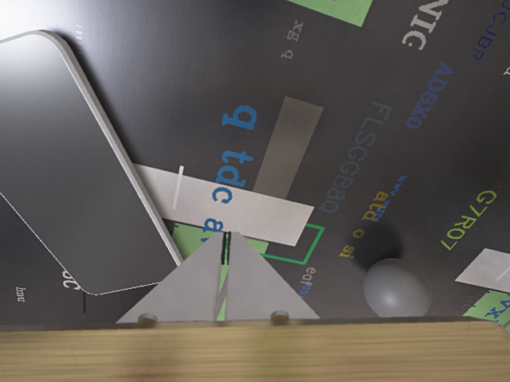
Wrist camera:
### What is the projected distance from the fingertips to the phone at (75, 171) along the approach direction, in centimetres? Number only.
4.4

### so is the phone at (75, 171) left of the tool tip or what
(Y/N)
Y

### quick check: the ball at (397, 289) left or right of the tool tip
right

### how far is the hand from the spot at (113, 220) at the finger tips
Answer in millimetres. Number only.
86

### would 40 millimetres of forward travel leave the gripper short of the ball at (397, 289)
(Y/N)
N

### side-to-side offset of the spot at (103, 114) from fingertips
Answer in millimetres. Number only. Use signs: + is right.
-61

